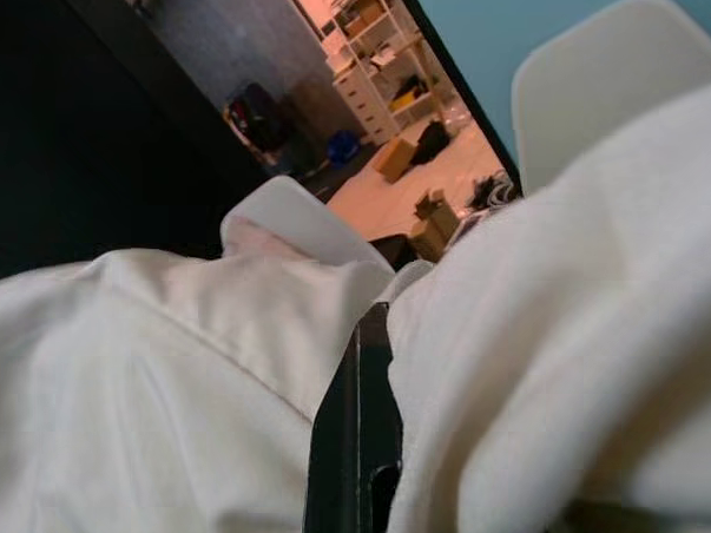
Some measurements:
is the spot at (333, 455) further away than 90 millimeters from cam
Options: No | Yes
=> No
I need the actual distance from the spot at (333, 455) to the spot at (684, 335), not the on-screen one.
Options: 18 millimeters | 30 millimeters | 85 millimeters | 51 millimeters
=> 51 millimeters
For this photo, is the spot at (453, 339) or the spot at (119, 462) closer to the camera?
Options: the spot at (453, 339) | the spot at (119, 462)
=> the spot at (453, 339)
Estimate the distance between the camera and the spot at (684, 335).
Options: 97 millimeters | 63 millimeters
=> 63 millimeters
